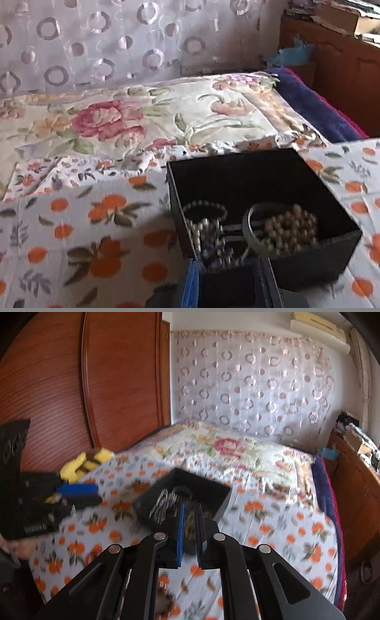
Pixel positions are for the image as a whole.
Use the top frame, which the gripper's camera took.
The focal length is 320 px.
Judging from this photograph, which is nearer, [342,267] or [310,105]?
[342,267]

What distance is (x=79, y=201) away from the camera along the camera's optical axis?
1.085 ft

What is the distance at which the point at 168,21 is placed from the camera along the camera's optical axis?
197.3 cm

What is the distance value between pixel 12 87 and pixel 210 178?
202.1cm

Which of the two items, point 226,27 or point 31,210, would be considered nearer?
point 31,210

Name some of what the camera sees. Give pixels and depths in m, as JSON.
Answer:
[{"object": "floral quilt", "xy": [125, 118], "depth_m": 1.122}, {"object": "black open box", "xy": [336, 246], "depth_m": 0.202}]

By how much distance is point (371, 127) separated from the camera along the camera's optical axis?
151.2 centimetres

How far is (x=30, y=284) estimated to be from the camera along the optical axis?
0.236m

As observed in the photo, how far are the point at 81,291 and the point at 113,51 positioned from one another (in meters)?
1.956

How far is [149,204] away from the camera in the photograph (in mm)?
324

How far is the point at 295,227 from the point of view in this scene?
25.5 centimetres

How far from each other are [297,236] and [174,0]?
1991 millimetres

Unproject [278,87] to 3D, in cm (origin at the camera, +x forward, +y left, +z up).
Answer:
(137.0, -39.3, 30.8)

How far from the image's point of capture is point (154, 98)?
4.122 ft

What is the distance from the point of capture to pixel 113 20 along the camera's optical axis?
186.3 centimetres

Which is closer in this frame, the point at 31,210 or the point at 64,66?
the point at 31,210

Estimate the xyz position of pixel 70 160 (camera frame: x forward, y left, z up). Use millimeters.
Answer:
(888, 355, -15)

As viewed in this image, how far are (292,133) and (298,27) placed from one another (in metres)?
1.431
